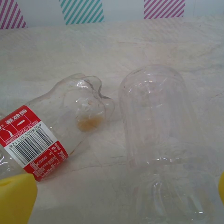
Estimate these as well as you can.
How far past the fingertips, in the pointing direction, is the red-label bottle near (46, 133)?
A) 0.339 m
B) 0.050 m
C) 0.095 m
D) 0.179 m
B
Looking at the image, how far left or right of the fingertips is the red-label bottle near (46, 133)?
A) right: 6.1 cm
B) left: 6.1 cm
B
